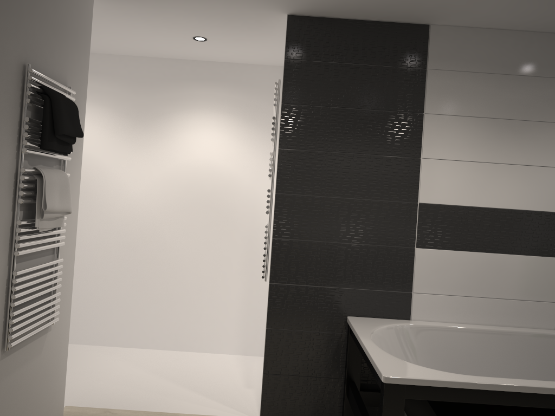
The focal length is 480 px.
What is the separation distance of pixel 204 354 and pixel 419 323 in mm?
2010

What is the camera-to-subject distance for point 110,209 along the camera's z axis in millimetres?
4170

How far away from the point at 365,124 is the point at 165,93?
198cm

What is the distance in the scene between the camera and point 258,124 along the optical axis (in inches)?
165

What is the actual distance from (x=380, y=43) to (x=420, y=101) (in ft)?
1.44

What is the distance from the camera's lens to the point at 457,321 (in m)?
2.98

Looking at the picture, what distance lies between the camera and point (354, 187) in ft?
9.81

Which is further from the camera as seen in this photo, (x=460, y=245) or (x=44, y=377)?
(x=460, y=245)

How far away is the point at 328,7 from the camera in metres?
2.86

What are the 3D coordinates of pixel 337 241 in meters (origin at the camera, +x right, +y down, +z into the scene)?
(0.38, 0.31, 2.98)

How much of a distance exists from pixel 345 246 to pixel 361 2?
1444mm

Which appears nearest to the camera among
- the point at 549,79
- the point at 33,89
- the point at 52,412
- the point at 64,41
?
the point at 33,89

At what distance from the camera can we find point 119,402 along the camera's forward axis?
10.1ft

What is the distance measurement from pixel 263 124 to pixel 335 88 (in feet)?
4.21

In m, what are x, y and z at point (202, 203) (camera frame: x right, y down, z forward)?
(-0.65, 0.10, 4.18)

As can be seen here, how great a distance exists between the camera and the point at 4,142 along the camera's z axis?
205cm

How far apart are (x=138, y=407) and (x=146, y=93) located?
98.8 inches

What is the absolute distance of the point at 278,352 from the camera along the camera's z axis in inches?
117

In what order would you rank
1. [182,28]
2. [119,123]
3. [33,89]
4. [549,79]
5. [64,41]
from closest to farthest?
[33,89], [64,41], [549,79], [182,28], [119,123]

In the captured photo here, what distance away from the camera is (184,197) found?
4.18 metres

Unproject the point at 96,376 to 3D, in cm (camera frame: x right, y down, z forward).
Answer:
(-131, 134, 348)

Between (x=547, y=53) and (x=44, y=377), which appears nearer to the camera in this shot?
(x=44, y=377)

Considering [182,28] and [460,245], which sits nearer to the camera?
[460,245]
